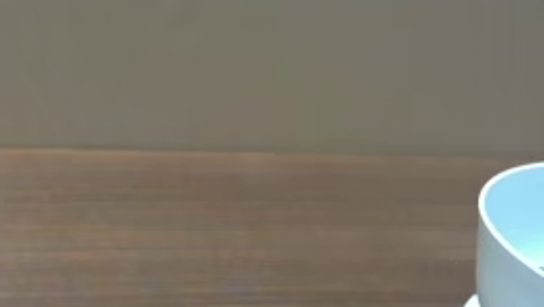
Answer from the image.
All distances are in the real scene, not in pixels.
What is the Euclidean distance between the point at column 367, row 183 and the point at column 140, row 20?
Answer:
0.232 m
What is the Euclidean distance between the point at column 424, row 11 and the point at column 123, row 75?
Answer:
0.256 m
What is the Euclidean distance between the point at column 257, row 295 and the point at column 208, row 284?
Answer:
0.031 m
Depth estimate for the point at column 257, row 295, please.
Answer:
0.426 m
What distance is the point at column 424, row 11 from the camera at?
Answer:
0.619 m
